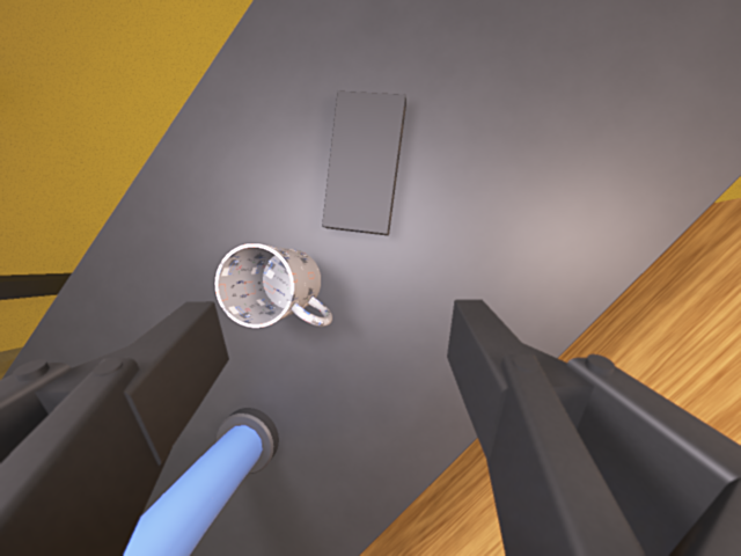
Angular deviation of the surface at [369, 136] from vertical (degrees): 90 deg
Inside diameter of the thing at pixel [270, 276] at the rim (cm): 9 centimetres
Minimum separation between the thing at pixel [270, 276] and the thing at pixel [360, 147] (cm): 5 centimetres
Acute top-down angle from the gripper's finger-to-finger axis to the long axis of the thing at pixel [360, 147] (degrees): 82 deg
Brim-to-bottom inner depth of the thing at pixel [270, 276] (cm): 10 centimetres
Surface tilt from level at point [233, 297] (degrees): 89 deg
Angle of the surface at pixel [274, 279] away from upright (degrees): 90 deg
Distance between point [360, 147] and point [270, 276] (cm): 21 centimetres
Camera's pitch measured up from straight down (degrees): 9 deg
